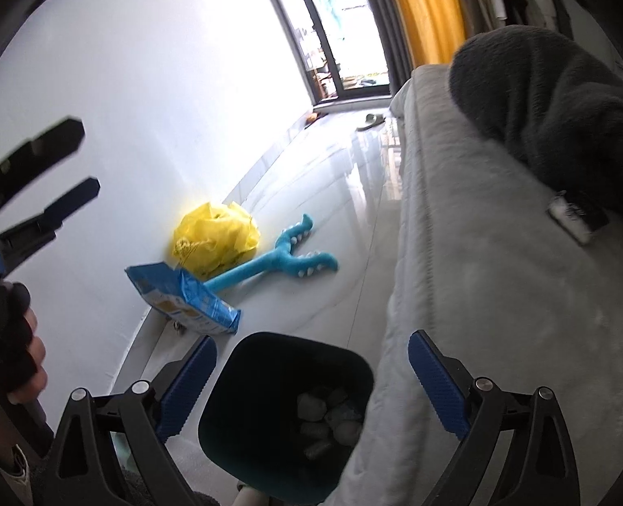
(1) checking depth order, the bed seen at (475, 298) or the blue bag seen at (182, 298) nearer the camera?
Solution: the bed
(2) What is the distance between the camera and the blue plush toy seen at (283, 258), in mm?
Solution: 808 mm
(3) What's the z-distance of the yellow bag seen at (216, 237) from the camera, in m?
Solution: 0.859 m
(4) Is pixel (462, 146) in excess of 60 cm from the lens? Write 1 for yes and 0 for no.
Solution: 0
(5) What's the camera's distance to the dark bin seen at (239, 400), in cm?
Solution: 35.3 cm
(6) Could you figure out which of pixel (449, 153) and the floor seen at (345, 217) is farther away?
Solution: the floor seen at (345, 217)
